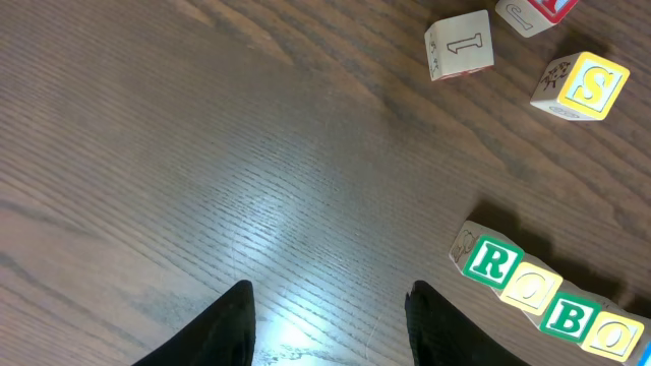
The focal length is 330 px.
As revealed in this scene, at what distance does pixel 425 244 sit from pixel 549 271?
77mm

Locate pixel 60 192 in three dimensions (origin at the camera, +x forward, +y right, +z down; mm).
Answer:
(251, -206, 7)

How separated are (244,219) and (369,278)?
103 millimetres

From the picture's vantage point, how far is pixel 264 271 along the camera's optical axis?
251mm

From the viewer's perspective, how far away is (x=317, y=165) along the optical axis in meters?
0.233

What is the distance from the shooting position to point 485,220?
0.232 metres

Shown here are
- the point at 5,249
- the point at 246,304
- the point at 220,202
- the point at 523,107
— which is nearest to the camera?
the point at 246,304

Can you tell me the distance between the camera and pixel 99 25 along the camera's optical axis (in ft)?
0.739

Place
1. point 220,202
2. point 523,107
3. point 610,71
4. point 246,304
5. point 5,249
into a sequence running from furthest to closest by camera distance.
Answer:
point 5,249 → point 220,202 → point 523,107 → point 610,71 → point 246,304

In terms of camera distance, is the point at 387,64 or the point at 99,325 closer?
the point at 387,64

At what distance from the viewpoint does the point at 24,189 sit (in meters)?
0.253

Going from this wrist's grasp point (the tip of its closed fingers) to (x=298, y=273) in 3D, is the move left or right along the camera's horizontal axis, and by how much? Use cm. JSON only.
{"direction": "left", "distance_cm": 2.1}

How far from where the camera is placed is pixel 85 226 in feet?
0.837

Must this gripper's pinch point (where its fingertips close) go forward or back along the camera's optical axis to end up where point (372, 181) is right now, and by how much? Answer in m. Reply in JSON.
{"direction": "forward", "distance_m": 0.137}

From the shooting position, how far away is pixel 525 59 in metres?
0.210

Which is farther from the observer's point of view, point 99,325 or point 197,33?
point 99,325

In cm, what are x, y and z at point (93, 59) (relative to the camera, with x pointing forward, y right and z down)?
(23.0, -16.5, -8.7)

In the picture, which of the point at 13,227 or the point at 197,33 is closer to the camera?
the point at 197,33

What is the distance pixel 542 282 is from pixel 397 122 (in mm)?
136

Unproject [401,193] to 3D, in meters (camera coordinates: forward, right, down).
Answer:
(0.232, 0.051, 0.007)

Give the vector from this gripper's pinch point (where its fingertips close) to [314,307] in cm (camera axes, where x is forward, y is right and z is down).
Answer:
(15.9, -0.9, 6.2)

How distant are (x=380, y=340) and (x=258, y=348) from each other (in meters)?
0.098

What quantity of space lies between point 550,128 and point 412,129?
0.297 feet

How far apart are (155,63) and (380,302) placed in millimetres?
237

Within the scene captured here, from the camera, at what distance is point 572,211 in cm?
22.6

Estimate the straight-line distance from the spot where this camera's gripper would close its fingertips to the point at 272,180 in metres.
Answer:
0.152

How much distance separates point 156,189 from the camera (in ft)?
0.804
